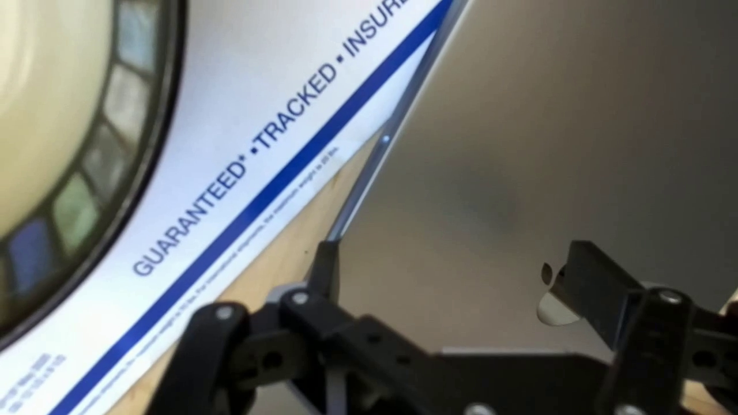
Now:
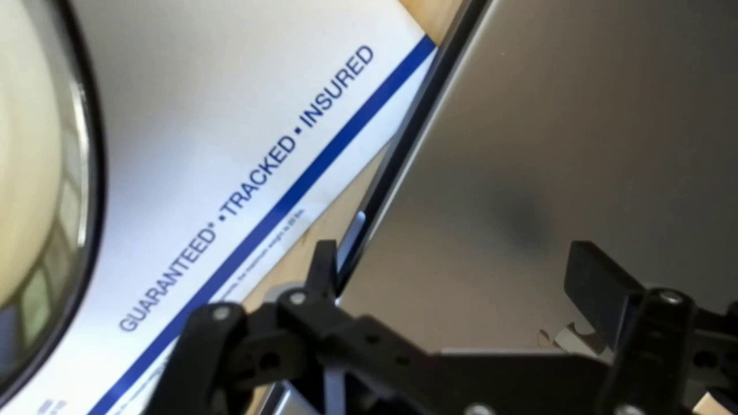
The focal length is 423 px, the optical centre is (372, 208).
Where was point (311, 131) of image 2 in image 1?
[353, 61]
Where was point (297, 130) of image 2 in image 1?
[339, 58]
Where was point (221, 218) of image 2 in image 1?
[253, 150]
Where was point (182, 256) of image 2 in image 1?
[208, 191]
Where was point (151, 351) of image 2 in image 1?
[165, 300]
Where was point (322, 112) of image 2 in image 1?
[365, 40]
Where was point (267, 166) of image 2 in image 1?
[306, 95]
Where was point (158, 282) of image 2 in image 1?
[179, 220]
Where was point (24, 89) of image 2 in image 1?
out of view
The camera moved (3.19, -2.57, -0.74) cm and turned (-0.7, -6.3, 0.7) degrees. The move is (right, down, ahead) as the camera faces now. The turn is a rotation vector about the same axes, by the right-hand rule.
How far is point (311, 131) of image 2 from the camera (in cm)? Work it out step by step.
Same point in image 1: (353, 61)
Lens distortion: small
Without the rotation = (353, 61) rotated by (0.7, 6.3, -0.7) degrees = (398, 55)
Shift in x = 398 − 311 = 87 px
Pixels from centre = 398 − 372 = 26 px
Depth = (focal length × move right − pixels from centre × move ahead) / shift = (423 × 3.19 − 26 × (-0.74)) / 87 = (1349.37 − (-19.24)) / 87 = 1368.61 / 87 = 15.7 cm
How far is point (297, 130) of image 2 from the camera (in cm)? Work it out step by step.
Same point in image 1: (339, 58)
Lens distortion: small
Without the rotation = (339, 58) rotated by (0.7, 6.3, -0.7) degrees = (384, 53)
Shift in x = 384 − 297 = 87 px
Pixels from centre = 384 − 372 = 12 px
Depth = (focal length × move right − pixels from centre × move ahead) / shift = (423 × 3.19 − 12 × (-0.74)) / 87 = (1349.37 − (-8.88)) / 87 = 1358.25 / 87 = 15.6 cm
